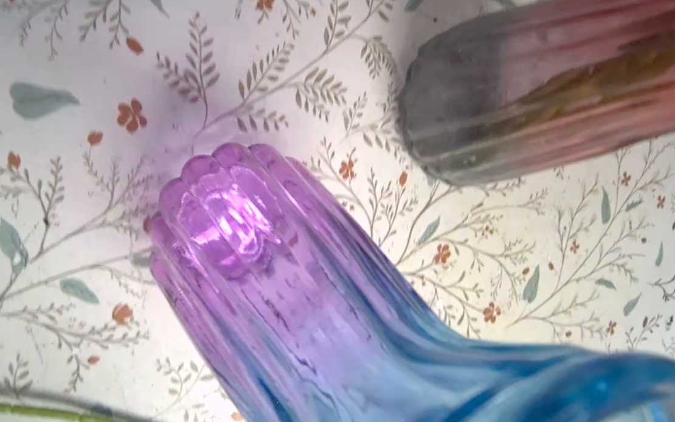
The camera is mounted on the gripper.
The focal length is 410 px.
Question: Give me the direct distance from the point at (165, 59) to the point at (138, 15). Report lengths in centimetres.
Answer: 2.5 cm

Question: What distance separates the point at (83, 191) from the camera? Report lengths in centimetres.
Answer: 22.6 cm

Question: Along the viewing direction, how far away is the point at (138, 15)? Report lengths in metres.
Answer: 0.238 m

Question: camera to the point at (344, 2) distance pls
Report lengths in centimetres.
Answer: 29.3 cm

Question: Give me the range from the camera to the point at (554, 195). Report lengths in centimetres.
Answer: 38.9 cm

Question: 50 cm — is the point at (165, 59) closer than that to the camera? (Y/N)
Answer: Y

